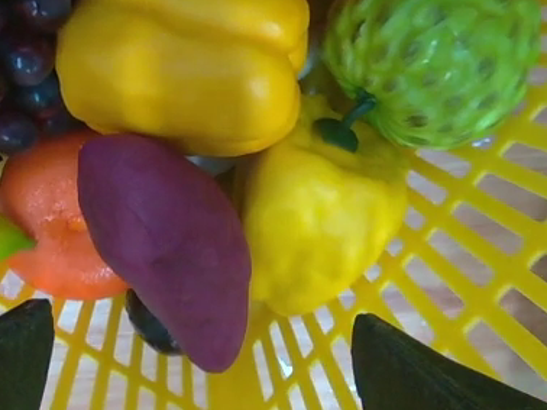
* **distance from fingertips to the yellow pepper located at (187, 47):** 8.3 centimetres
